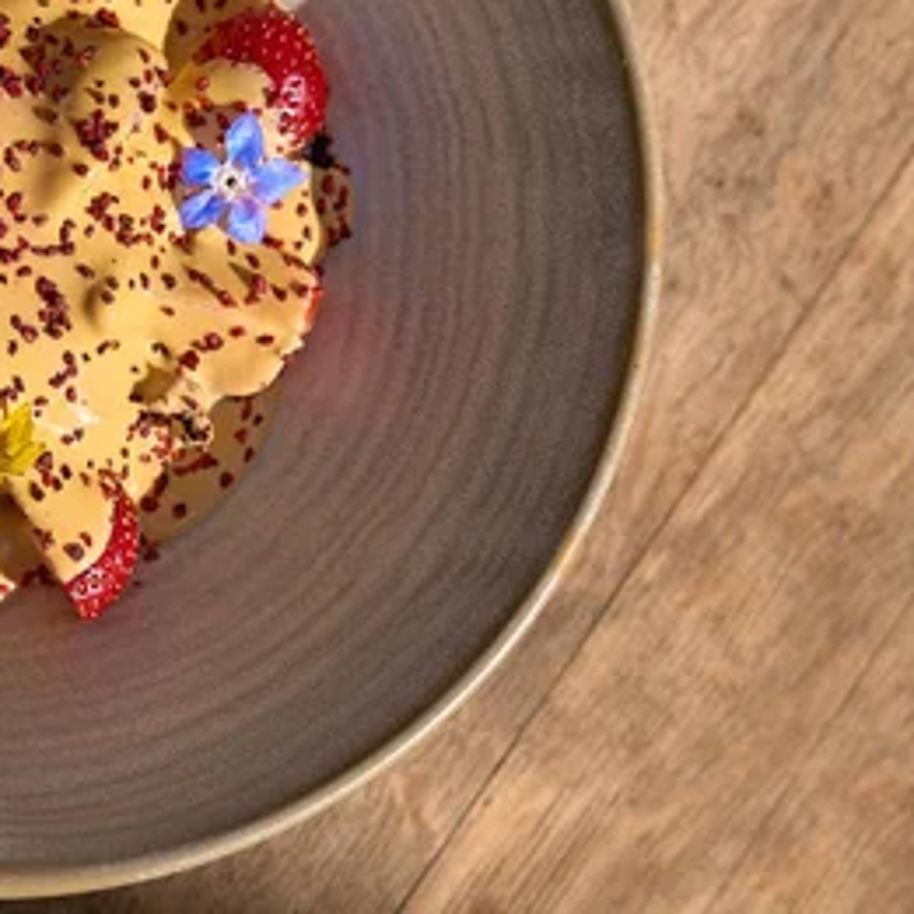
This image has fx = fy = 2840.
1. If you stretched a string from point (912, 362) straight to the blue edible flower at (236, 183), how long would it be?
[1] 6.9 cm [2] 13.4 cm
2
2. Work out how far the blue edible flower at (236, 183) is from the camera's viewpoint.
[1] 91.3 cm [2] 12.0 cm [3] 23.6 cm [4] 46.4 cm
4
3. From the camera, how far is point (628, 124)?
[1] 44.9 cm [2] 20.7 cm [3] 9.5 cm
1
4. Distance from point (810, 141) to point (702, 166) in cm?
2.0 cm
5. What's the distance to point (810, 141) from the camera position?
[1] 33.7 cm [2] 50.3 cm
2
